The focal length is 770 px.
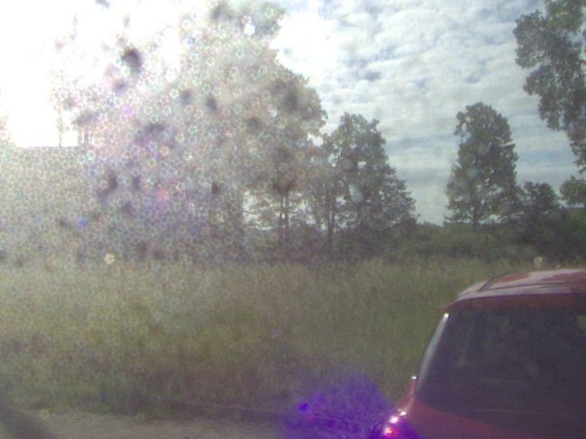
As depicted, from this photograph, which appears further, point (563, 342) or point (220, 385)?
point (220, 385)

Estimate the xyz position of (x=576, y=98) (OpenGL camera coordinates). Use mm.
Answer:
(15623, 6440, -44965)

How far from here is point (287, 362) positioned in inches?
314

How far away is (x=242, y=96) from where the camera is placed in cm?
5387

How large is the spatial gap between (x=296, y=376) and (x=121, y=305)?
303 cm

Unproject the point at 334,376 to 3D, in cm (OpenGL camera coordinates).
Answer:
(39, -147, -751)

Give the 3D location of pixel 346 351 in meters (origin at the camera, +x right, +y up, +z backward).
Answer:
(0.54, -1.35, -8.18)

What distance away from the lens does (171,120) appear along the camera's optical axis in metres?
56.9

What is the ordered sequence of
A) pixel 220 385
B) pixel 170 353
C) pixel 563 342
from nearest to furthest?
pixel 563 342 < pixel 220 385 < pixel 170 353

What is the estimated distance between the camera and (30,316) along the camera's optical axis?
10.6 m

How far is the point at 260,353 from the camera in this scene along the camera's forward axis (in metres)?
8.37

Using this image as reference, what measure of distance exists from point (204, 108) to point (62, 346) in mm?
44372

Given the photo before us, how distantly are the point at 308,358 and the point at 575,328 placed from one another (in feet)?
19.4

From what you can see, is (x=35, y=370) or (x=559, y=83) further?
(x=559, y=83)

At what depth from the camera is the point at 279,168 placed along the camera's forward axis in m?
51.4

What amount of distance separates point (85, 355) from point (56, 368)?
36 cm

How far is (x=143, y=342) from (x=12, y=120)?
221 ft

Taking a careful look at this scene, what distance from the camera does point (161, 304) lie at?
28.3ft

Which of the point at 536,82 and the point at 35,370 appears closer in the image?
the point at 35,370

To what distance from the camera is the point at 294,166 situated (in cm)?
5487

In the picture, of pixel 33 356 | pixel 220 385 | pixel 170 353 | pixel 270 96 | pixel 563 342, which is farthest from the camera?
pixel 270 96

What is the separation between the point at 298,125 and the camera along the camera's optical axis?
52.9 metres

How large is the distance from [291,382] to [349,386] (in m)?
0.60
